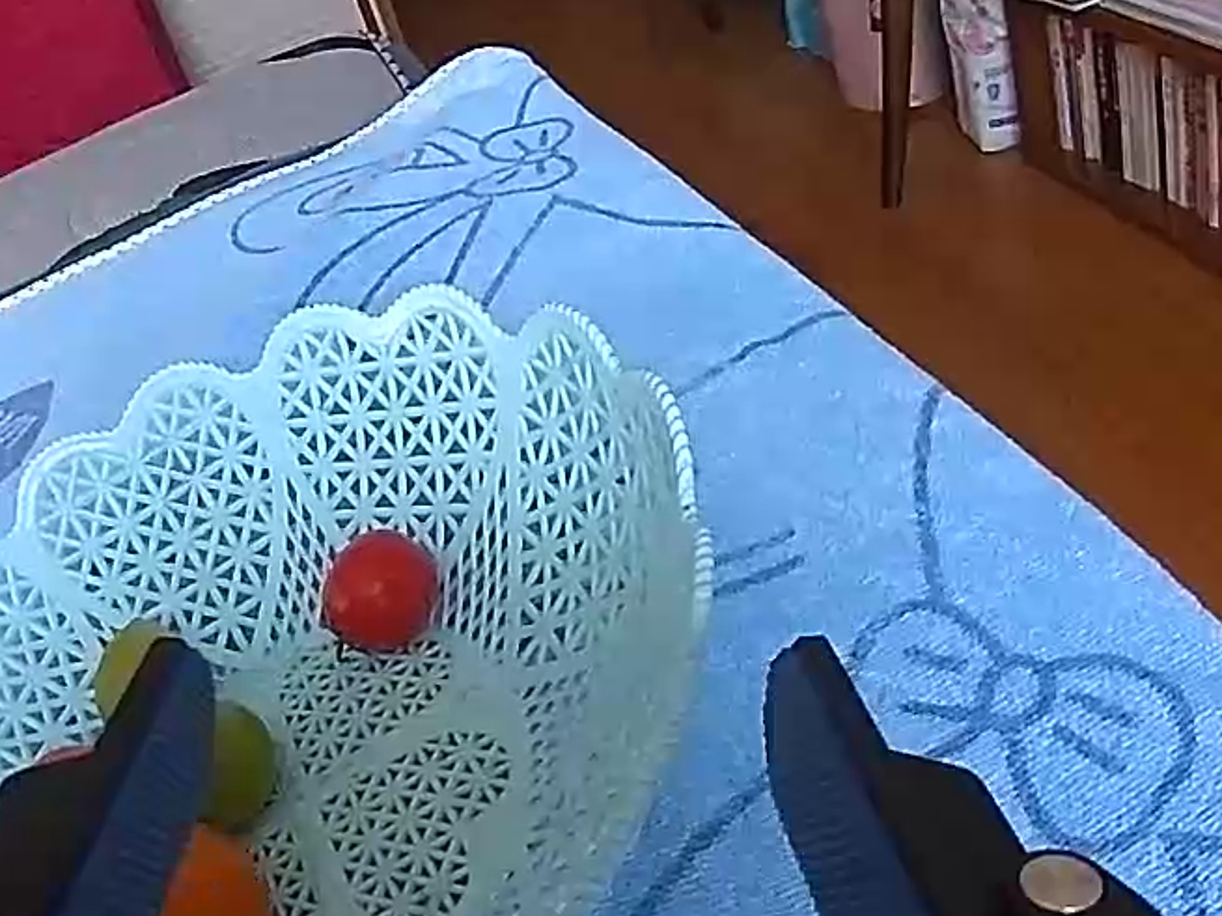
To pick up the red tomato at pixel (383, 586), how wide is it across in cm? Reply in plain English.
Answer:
Best guess: 2.6 cm.
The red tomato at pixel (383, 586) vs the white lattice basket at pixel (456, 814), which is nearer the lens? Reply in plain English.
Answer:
The closer one is the white lattice basket.
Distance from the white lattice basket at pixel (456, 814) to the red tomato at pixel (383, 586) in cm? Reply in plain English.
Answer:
They're about 5.7 cm apart.
